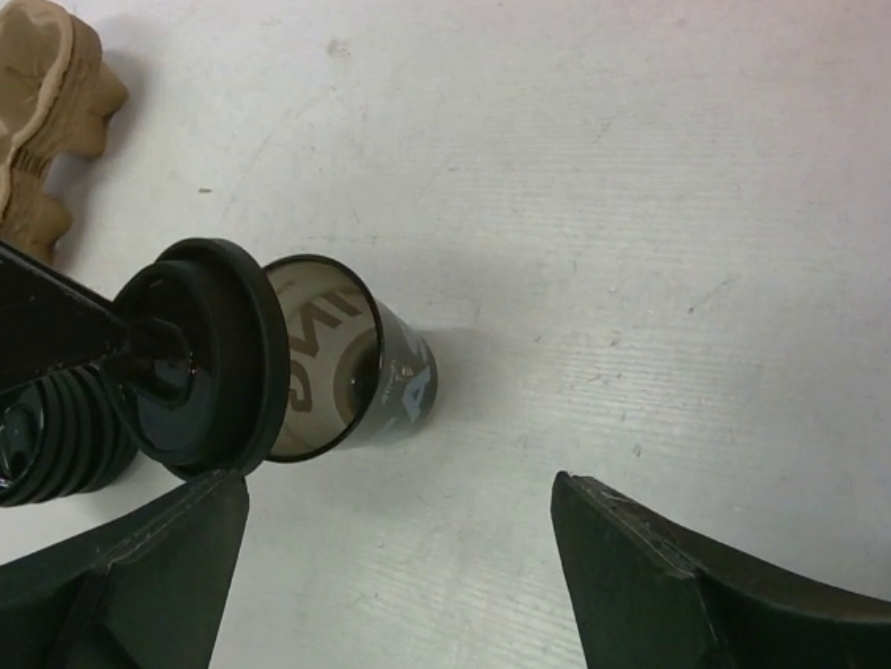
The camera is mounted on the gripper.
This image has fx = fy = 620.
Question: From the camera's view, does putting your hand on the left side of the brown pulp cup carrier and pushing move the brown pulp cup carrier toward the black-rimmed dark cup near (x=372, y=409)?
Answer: yes

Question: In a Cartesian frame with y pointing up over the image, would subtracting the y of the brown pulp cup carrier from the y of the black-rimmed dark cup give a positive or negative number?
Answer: negative

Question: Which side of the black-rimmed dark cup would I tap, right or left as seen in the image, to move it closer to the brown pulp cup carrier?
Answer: right

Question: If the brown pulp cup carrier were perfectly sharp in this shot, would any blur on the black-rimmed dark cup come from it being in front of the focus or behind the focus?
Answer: in front of the focus

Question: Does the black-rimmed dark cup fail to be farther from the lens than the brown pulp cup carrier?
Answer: yes

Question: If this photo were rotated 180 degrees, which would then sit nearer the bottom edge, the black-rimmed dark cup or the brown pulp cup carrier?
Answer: the brown pulp cup carrier

